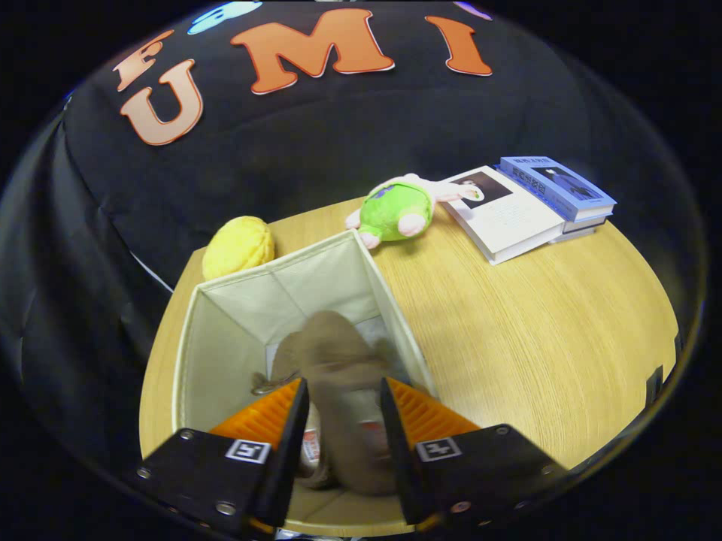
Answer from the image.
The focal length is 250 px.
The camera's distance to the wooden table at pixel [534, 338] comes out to 26 centimetres.
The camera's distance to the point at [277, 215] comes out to 71 centimetres.
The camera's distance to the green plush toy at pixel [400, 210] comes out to 37 centimetres.
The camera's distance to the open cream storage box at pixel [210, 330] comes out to 22 centimetres.
